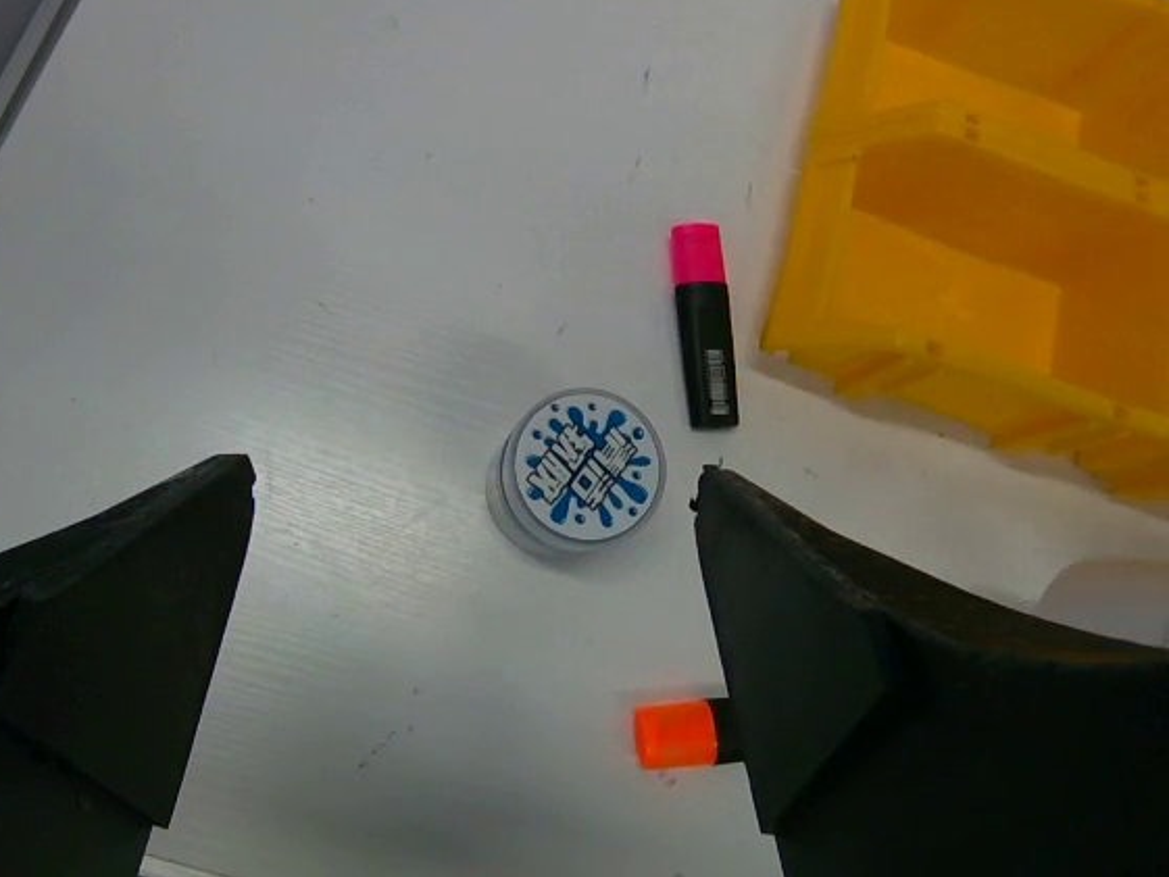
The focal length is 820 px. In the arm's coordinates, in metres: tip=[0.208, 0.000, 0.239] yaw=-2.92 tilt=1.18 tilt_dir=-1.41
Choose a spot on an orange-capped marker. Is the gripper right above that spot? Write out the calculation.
Orange-capped marker: at (694, 734)
Spot straight below the gripper: (412, 572)
Gap right in the picture: about 0.123 m
Gap up in the picture: about -0.069 m
Picture right, in the arm's axes = (cos(yaw), sin(yaw)) = (cos(-2.92), sin(-2.92)) = (-0.976, -0.220)
Picture up, in the arm's axes = (-sin(yaw), cos(yaw)) = (0.220, -0.976)
Move = gap right * picture right + gap up * picture up = 0.123 * (-0.976, -0.220) + (-0.069) * (0.220, -0.976) = (-0.135, 0.040) m
Target = tip + move = (0.208, 0.000) + (-0.135, 0.040) = (0.073, 0.040) m
Distance to move = sqrt((-0.135)^2 + 0.040^2) = 0.141 m
Lined up (within 0.02 m)? 0.141 >= 0.02, so no
